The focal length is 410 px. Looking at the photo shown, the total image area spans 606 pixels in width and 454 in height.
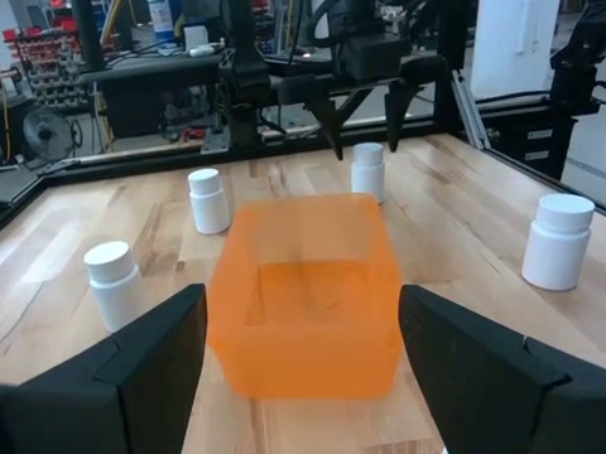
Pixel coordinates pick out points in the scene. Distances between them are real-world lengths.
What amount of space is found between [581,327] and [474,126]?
0.46m

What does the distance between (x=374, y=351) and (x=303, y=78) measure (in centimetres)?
30.1

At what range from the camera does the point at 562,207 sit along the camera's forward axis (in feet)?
1.07

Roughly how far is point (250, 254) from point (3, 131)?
137.36 inches

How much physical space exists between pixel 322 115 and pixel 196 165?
33.3 cm

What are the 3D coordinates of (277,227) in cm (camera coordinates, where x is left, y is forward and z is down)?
(2.6, 39.3, 0.1)

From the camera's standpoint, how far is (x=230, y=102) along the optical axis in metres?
0.66

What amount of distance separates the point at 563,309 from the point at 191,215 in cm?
40.9

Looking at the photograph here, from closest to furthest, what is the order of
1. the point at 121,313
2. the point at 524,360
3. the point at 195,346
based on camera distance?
the point at 524,360
the point at 195,346
the point at 121,313

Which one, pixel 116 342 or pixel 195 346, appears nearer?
pixel 116 342

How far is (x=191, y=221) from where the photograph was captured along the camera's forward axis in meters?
0.51

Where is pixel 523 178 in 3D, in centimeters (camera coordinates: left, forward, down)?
(-27.9, 54.6, -6.2)

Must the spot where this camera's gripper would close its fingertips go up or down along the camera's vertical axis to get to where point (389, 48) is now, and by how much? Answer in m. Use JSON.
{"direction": "up", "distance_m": 0.183}

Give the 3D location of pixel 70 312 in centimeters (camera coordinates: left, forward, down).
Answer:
(21.7, 35.9, 7.9)

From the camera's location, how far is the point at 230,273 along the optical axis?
0.31 meters

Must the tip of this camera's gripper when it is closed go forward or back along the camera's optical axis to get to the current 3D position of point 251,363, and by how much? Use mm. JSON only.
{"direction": "forward", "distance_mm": 151}

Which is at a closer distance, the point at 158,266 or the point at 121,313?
the point at 121,313

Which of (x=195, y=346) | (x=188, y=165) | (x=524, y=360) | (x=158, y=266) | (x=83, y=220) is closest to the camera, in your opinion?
(x=524, y=360)

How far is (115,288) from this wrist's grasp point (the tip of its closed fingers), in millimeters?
261

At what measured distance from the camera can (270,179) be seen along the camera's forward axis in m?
0.63

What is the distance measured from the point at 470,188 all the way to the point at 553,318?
0.24 meters

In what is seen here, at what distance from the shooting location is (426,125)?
0.75 metres

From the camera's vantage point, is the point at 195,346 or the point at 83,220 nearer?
the point at 195,346

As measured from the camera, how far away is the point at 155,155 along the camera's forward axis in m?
0.71

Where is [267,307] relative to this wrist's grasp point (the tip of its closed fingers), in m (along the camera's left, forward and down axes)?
(0.032, 0.240, 0.049)

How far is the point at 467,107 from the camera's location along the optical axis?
71.2 centimetres

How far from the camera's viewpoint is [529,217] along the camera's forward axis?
45.2 cm
